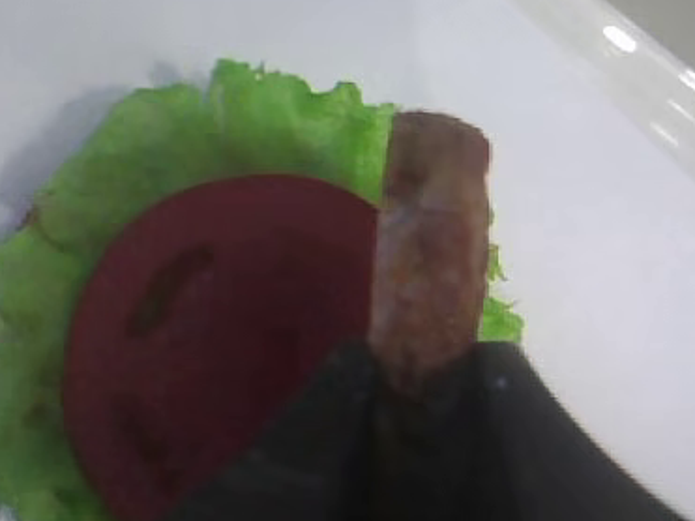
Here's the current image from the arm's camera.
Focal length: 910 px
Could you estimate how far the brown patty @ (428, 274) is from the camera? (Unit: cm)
roughly 11 centimetres
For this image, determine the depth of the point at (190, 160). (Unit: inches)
roughly 8 inches
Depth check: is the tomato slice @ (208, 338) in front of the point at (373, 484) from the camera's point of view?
nope
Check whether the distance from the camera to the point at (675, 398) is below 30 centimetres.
yep
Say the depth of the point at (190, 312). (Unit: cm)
roughly 18 centimetres
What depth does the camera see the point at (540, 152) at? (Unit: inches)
roughly 9 inches
